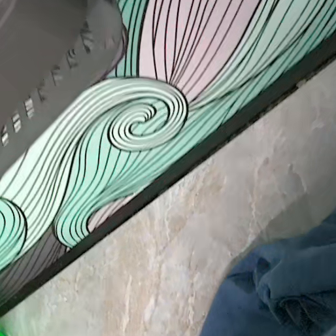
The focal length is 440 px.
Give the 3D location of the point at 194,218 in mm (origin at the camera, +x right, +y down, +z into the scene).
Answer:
(34, 62, 569)

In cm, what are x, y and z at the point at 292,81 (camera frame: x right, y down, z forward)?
(14.6, -9.4, 53.0)

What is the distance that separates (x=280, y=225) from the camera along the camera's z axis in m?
0.500

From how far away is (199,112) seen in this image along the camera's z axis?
0.552 metres

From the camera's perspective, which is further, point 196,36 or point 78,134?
point 78,134

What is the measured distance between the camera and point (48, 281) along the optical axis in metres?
0.715

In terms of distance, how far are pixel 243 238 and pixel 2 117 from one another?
0.357 m

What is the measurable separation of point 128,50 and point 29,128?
0.708 ft

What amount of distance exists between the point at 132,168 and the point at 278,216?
8.00 inches

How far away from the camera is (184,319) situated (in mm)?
549

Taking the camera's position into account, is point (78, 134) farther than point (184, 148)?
No

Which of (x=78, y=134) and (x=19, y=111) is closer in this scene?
(x=19, y=111)

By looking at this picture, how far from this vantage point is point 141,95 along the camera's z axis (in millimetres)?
495

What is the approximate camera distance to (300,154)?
50.3cm

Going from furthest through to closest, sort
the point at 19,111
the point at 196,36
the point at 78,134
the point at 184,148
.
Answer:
the point at 184,148, the point at 78,134, the point at 196,36, the point at 19,111

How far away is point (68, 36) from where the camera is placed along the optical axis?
20.3 cm

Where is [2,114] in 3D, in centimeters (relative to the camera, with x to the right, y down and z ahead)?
(-8.6, -2.6, 22.8)

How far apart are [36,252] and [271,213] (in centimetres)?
38.9

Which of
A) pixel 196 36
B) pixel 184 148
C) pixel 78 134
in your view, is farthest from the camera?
pixel 184 148

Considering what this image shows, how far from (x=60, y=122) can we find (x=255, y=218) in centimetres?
24.7

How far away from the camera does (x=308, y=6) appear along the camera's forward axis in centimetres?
47.5

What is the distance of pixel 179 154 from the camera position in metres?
0.607

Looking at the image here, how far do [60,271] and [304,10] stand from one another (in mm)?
498
